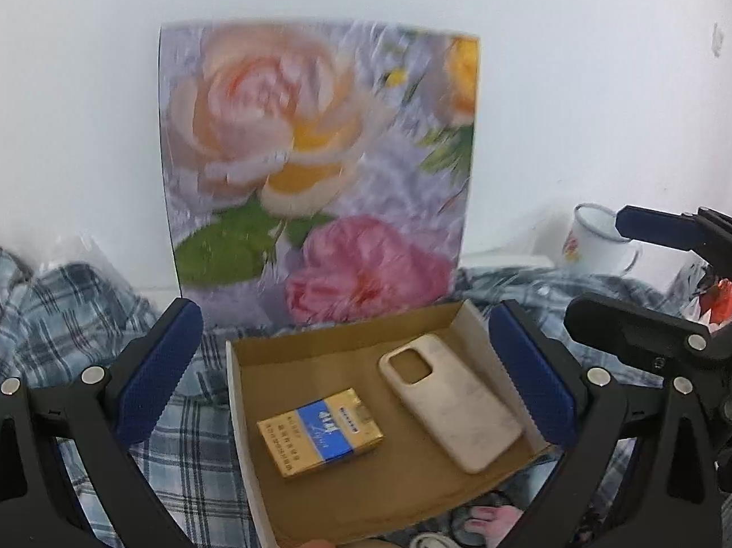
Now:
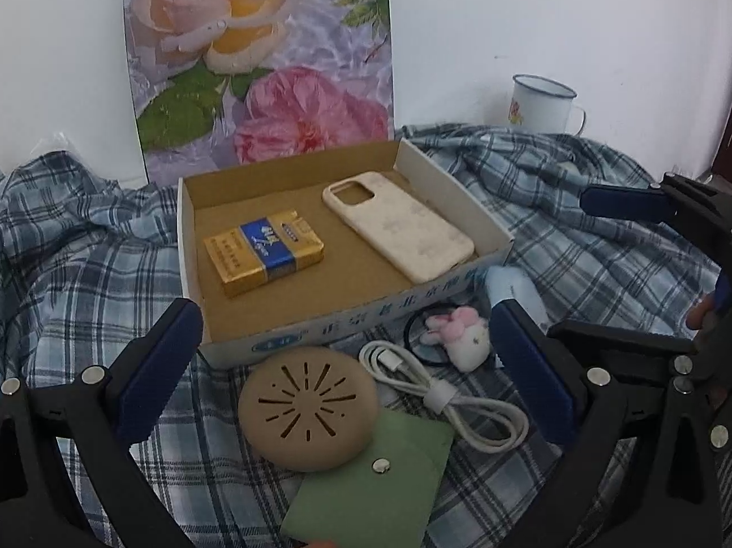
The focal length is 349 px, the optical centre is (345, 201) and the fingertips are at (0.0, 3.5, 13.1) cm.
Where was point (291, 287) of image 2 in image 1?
[346, 477]
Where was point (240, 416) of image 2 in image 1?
out of view
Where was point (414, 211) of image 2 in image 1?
[470, 391]
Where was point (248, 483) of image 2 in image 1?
out of view
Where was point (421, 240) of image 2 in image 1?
[475, 429]
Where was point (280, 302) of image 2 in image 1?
[335, 495]
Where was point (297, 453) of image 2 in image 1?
out of view
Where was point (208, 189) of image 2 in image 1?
[257, 351]
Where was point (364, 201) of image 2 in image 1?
[422, 379]
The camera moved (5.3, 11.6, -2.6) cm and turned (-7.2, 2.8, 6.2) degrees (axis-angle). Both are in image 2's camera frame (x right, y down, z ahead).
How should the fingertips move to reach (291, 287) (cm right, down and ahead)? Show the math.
In image 1: (346, 477)
Lens distortion: too large to triangulate
Depth ≈ 25.8 cm
Right of the camera ≈ -4.1 cm
Down from the camera ≈ 6.6 cm
Offset = (right, down, depth) − fingertips = (-4.1, 6.6, 25.8) − (0.0, 3.5, 13.1) = (-4.1, 3.1, 12.7) cm
Between the fingers? no
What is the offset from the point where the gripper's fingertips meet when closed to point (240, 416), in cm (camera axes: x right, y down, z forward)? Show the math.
In image 1: out of view, so can't triangulate
Depth ≈ 16.2 cm
Right of the camera ≈ -5.9 cm
Down from the camera ≈ 12.1 cm
Offset = (right, down, depth) − fingertips = (-5.9, 12.1, 16.2) − (0.0, 3.5, 13.1) = (-5.9, 8.6, 3.1) cm
Between the fingers? no
